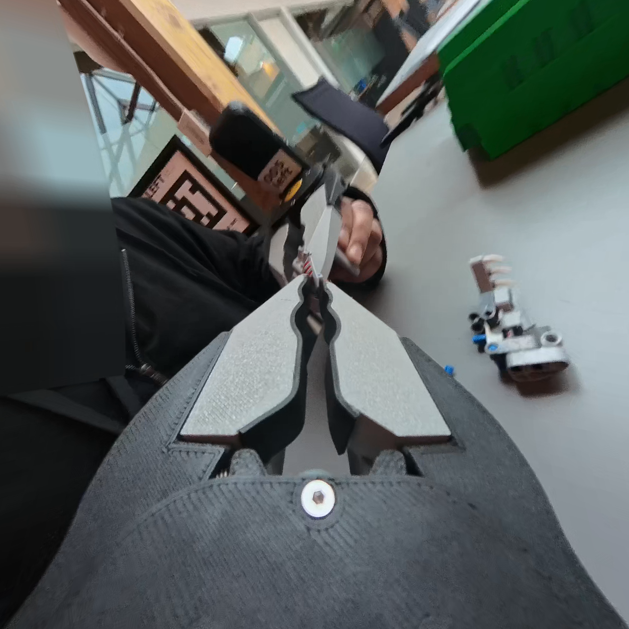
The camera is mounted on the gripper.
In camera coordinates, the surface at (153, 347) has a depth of 331 mm.
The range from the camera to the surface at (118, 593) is 41 mm.
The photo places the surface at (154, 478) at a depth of 57 mm.
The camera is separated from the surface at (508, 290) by 163 mm.
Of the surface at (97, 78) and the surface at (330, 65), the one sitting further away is the surface at (330, 65).
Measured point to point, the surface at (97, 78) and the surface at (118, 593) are 4545 mm apart.
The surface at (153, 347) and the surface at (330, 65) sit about 6179 mm from each other.
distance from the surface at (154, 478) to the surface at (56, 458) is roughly 282 mm
